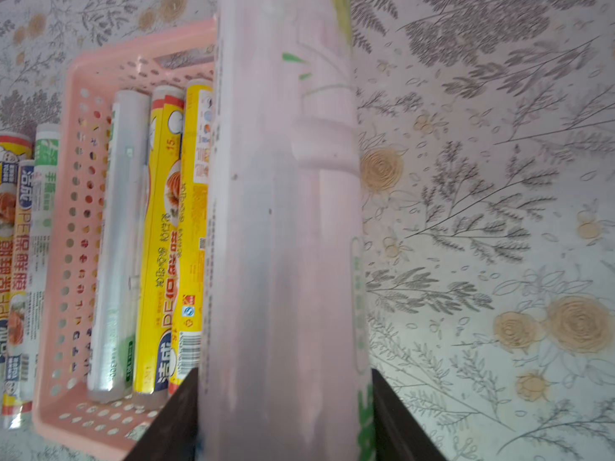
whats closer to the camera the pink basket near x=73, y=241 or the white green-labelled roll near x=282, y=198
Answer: The white green-labelled roll.
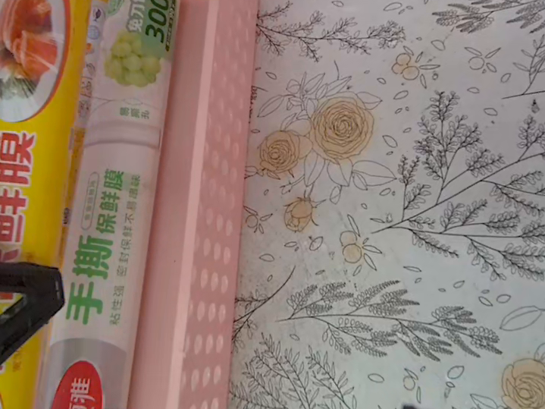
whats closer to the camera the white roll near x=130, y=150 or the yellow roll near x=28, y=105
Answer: The yellow roll.
